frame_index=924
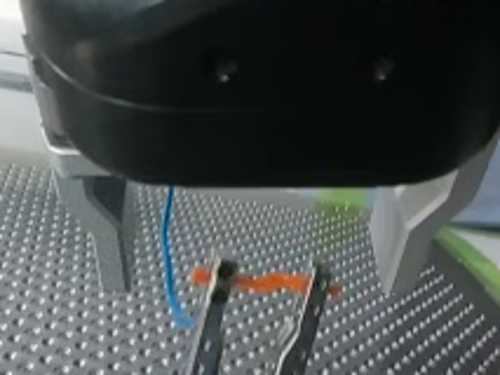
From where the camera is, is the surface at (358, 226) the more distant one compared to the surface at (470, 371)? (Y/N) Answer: Y
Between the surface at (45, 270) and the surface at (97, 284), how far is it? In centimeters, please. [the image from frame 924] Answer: 4 centimetres
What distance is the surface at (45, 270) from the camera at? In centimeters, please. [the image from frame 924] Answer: 51 centimetres
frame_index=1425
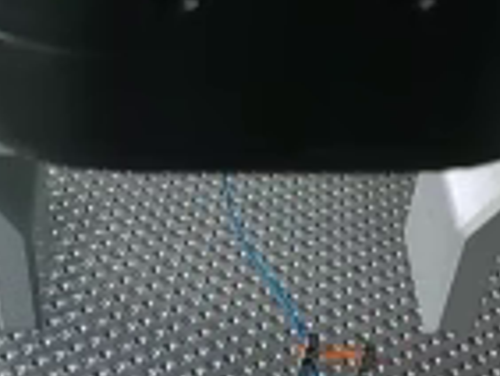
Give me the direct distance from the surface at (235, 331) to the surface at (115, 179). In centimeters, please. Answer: 19 centimetres
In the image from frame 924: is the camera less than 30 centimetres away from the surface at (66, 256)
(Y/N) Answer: N
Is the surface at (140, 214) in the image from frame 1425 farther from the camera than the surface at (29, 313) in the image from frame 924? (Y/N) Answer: Y
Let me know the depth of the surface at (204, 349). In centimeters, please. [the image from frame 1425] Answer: 70 centimetres
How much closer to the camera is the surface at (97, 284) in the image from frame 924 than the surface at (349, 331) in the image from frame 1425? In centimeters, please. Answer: 23 centimetres
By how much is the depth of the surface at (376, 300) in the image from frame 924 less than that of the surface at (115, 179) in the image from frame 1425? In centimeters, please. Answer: 25 centimetres
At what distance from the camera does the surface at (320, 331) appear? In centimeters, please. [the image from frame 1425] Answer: 74 centimetres
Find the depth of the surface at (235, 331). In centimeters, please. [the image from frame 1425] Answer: 73 centimetres
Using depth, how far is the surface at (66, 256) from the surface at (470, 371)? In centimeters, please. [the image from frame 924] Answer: 31 centimetres
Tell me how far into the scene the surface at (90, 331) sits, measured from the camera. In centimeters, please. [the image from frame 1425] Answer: 69 centimetres
